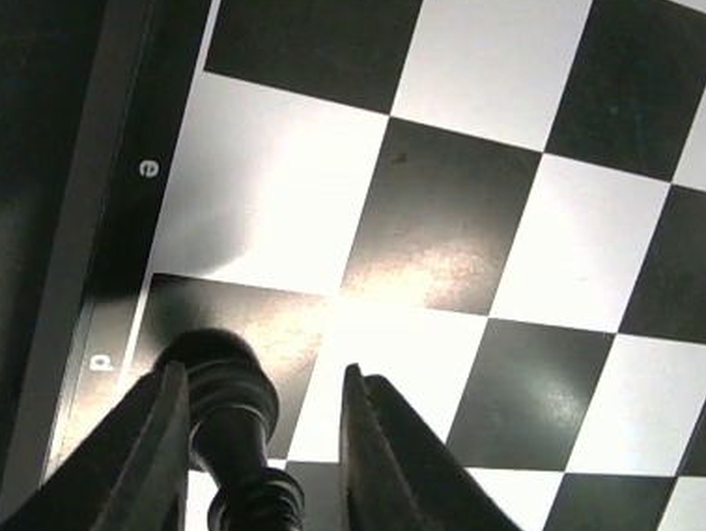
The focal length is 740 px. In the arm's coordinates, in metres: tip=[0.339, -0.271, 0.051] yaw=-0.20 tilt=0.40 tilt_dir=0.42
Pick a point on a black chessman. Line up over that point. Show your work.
Black chessman: pixel (256, 507)
Spot straight below the gripper: (226, 345)
Offset right in the image ≈ -0.003 m
Offset up in the image ≈ -0.009 m
Image right, in the arm's axes = (cos(yaw), sin(yaw)) = (cos(-0.20), sin(-0.20)) = (0.980, -0.199)
Image up, in the arm's axes = (-sin(yaw), cos(yaw)) = (0.199, 0.980)
Move = offset right × image right + offset up × image up = -0.003 × (0.980, -0.199) + (-0.009) × (0.199, 0.980) = (-0.005, -0.008) m
Target = tip + move = (0.339, -0.271) + (-0.005, -0.008) = (0.334, -0.279) m
Length of the move = √((-0.005)² + (-0.008)²) = 0.009 m
Lined up to begin with (within 0.02 m)? 0.009 < 0.02, so yes
